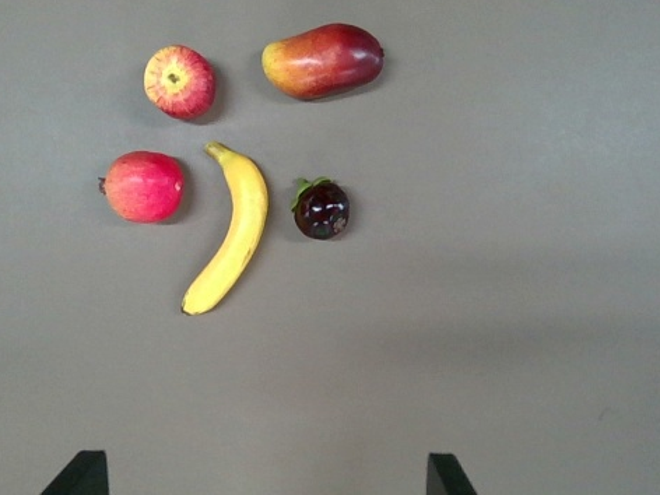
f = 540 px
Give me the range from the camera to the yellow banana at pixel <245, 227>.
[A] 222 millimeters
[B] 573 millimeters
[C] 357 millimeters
[B] 573 millimeters
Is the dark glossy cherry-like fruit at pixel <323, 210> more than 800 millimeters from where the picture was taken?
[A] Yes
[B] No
[B] No
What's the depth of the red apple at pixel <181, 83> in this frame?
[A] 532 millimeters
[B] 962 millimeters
[A] 532 millimeters
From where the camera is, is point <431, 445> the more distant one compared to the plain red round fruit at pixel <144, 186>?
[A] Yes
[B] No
[A] Yes
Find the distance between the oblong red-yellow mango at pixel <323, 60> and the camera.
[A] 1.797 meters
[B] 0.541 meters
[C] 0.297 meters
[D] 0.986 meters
[B] 0.541 meters
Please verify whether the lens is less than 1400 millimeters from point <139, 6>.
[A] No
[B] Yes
[B] Yes
